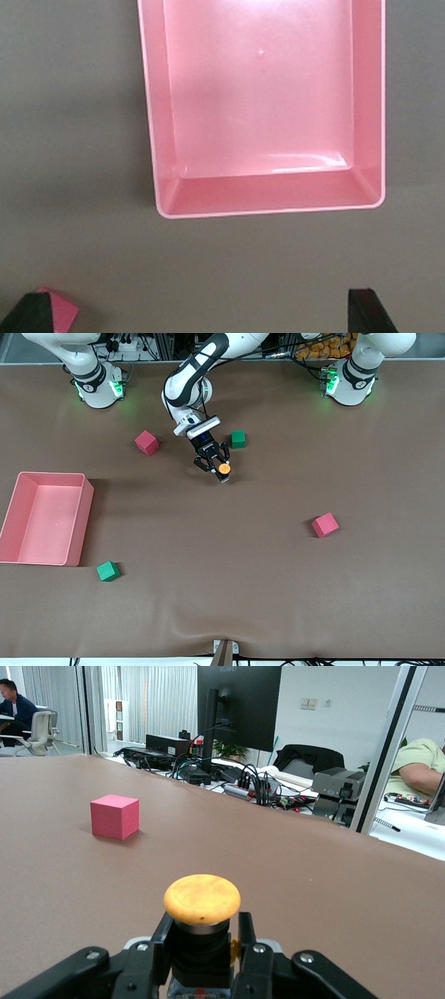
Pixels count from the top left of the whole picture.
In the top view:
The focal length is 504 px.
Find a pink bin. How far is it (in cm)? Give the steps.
Position in the image: (367, 48)
Edges: (142, 59), (383, 46)
Size in pixels = √((383 − 142)² + (59 − 46)²) = 241 px
Real size ≈ 24.7 cm
Distance = focal length × real size ÷ size in pixels = 504 × 24.7 ÷ 241 = 51.7 cm
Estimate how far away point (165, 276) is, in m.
0.659
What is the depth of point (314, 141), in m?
0.619
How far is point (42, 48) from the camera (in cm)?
59.8
